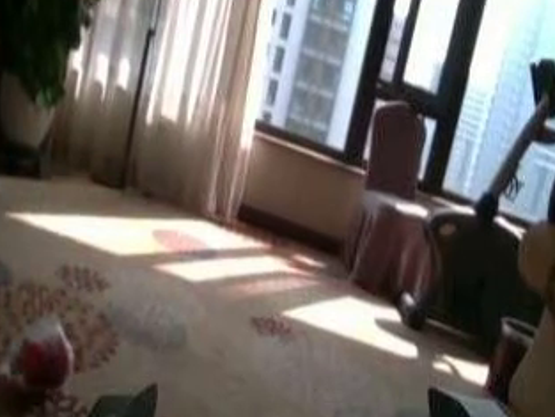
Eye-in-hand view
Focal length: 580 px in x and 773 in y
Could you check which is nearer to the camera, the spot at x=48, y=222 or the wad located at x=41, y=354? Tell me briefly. Should be the wad located at x=41, y=354.
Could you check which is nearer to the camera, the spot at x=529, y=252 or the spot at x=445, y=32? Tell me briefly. Should be the spot at x=529, y=252.
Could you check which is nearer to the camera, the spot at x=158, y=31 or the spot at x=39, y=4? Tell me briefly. Should be the spot at x=39, y=4.
